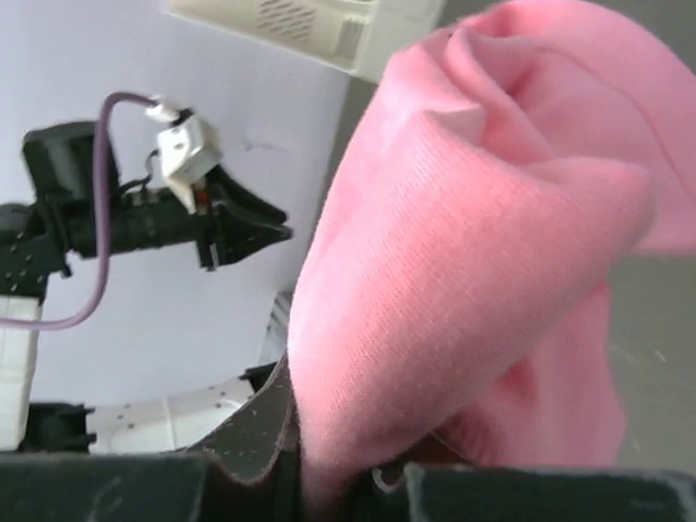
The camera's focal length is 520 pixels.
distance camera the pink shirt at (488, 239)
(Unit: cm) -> 7.1 centimeters.
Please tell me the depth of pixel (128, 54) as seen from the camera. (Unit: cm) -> 76.0 centimeters.
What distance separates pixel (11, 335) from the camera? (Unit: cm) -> 46.4 centimeters.
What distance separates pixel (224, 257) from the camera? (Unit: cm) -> 51.8 centimeters.
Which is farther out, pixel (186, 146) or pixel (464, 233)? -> Pixel (186, 146).
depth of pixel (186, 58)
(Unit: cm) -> 79.2 centimeters.
